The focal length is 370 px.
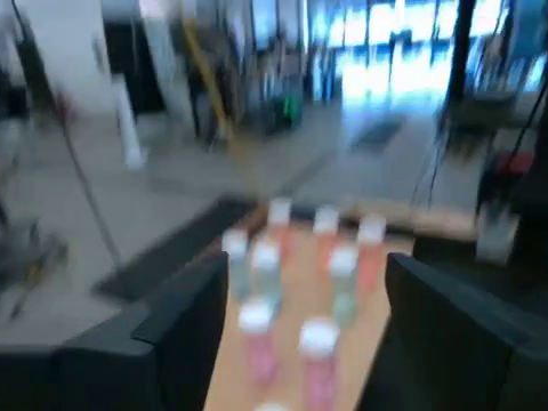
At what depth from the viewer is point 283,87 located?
5.085 meters

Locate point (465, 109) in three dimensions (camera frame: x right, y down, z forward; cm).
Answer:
(56.9, -28.7, 110.2)

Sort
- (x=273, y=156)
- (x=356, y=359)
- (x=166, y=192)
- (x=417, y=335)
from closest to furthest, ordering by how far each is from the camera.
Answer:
(x=417, y=335) < (x=356, y=359) < (x=166, y=192) < (x=273, y=156)

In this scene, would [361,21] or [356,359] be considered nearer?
[356,359]

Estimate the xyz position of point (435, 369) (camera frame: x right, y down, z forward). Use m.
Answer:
(0.035, 0.036, 0.080)

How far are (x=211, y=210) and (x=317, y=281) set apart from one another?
8.248 feet

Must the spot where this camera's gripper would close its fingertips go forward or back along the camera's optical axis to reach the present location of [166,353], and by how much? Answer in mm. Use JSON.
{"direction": "back", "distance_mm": 47}

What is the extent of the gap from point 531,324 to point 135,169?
13.947ft

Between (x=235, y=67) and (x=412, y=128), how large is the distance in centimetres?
232.3

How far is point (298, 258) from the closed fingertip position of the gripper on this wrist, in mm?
347

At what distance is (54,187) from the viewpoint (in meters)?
3.683

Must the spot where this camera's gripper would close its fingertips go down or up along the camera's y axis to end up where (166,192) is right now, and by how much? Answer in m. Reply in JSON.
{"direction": "up", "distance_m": 0.137}

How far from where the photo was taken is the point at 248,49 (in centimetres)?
475.2

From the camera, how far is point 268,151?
4140 mm

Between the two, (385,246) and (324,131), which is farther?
(324,131)

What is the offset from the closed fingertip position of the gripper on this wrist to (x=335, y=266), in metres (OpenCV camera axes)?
(0.046, 0.035, 0.224)

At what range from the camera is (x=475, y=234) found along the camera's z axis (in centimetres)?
72.1

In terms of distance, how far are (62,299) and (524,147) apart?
7.324 ft

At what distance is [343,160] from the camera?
3.631 m

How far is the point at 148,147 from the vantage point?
4.689 m

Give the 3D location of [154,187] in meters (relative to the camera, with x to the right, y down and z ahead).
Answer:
(-1.121, -0.165, 3.455)

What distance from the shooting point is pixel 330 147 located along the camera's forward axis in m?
4.047

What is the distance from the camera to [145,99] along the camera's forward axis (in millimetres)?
4707

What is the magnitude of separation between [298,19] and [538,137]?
487.4 centimetres

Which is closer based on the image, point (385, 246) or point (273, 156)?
point (385, 246)

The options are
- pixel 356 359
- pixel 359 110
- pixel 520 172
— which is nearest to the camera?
pixel 356 359

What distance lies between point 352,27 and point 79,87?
147.01 inches
